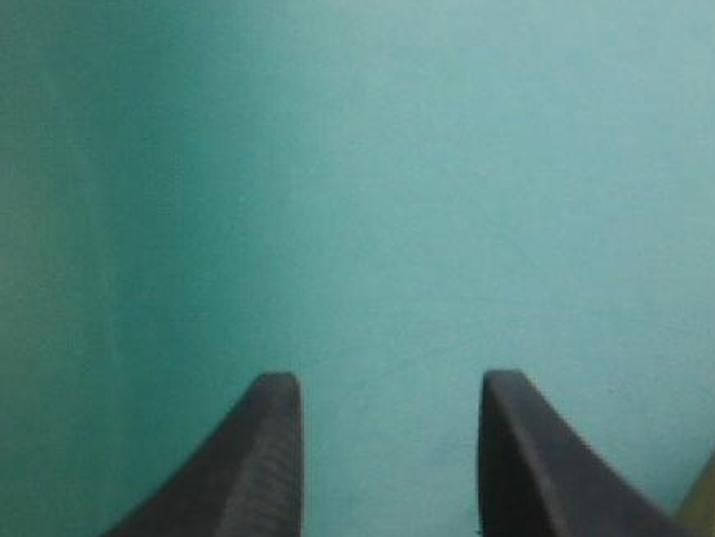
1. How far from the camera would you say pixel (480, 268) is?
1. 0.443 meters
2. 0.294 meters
1
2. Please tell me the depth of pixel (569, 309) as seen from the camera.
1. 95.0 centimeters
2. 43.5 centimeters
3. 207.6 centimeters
2
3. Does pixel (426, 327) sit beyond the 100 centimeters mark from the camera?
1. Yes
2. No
2
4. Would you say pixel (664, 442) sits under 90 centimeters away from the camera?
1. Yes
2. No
1
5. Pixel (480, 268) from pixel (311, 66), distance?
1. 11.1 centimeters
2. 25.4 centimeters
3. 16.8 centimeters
3
